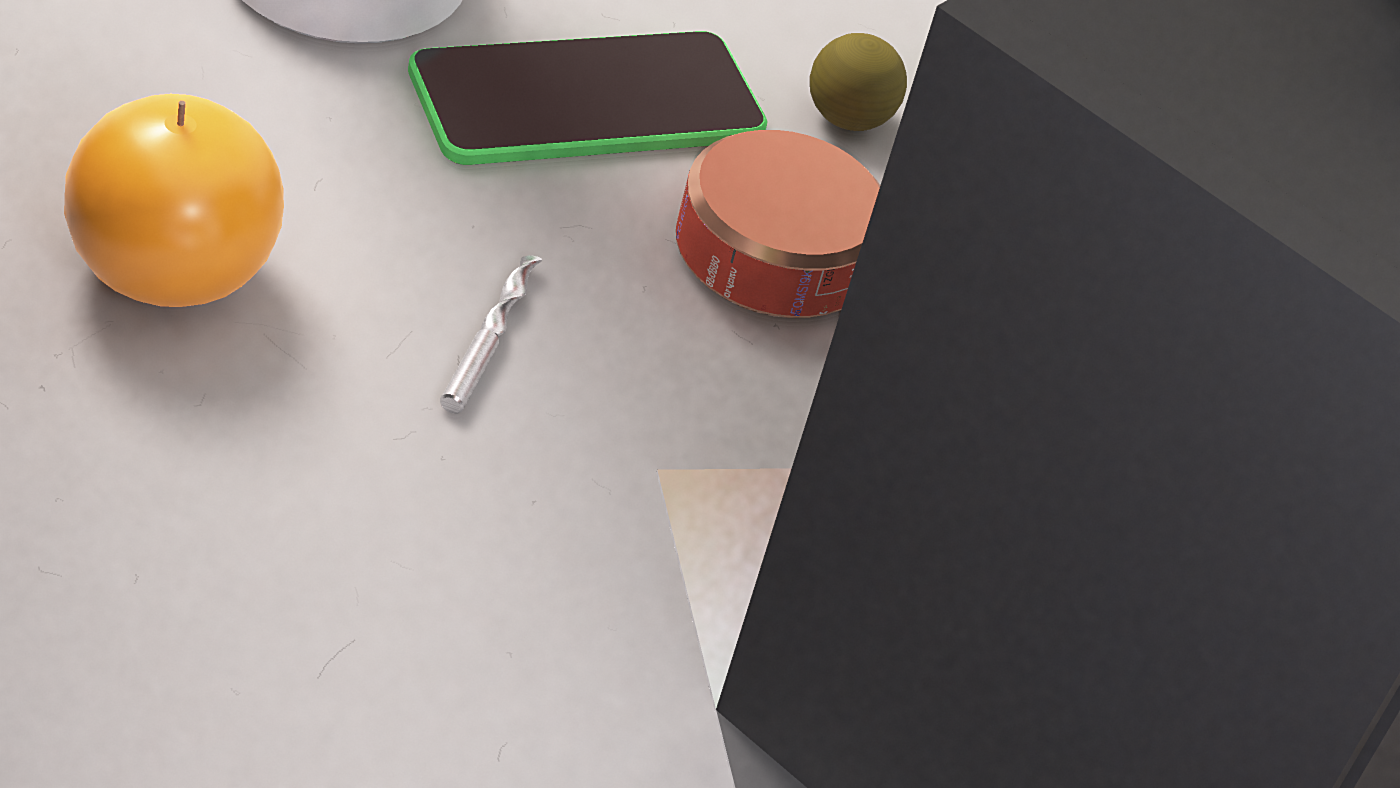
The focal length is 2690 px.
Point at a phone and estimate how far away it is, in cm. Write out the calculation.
Pixel: (582, 96)
Edges: (423, 107), (749, 87)
Apparent span = sqrt((749 - 423)^2 + (107 - 87)^2) = 327 px
Physical span ≈ 14.7 cm
Distance = focal length * physical span / apparent span = 2690 * 14.7 / 327 = 120.9 cm
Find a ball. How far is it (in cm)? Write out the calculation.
Pixel: (858, 81)
Edges: (858, 33), (858, 130)
Apparent span = 130 - 33 = 97 px
Physical span ≈ 4.2 cm
Distance = focal length * physical span / apparent span = 2690 * 4.2 / 97 = 116.5 cm
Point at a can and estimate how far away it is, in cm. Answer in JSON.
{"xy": [776, 221], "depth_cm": 108.2}
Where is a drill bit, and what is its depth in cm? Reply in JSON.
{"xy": [486, 339], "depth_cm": 103.8}
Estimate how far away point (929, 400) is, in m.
0.799
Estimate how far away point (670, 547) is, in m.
0.993
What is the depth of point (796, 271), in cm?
107.2
